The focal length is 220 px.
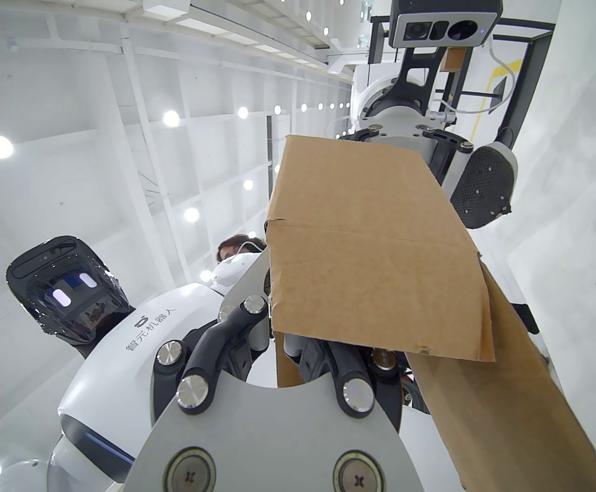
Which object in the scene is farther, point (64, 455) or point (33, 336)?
point (33, 336)

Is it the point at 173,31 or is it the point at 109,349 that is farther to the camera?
the point at 173,31

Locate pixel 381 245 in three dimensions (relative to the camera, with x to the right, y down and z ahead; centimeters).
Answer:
(3.3, 0.0, 7.1)

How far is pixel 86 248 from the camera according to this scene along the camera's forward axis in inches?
18.22

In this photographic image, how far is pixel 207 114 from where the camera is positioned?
12.969 ft

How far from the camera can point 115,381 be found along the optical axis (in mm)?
268

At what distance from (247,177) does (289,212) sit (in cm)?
531.6

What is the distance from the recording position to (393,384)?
67 mm

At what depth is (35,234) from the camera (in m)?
2.559

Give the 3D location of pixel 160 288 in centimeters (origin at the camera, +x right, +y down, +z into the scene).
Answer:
(-205.1, 74.3, 389.3)

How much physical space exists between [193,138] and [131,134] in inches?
41.48

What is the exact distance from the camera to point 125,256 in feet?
11.127

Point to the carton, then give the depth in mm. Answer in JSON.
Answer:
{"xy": [372, 242], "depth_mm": 71}

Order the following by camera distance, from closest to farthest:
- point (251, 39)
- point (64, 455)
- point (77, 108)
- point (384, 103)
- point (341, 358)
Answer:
point (341, 358) < point (384, 103) < point (64, 455) < point (77, 108) < point (251, 39)

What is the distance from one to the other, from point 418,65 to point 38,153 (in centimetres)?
371.7

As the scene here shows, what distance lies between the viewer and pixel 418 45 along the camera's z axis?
5.71 inches

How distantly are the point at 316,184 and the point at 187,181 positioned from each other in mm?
4336

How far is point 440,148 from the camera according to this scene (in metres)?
0.162
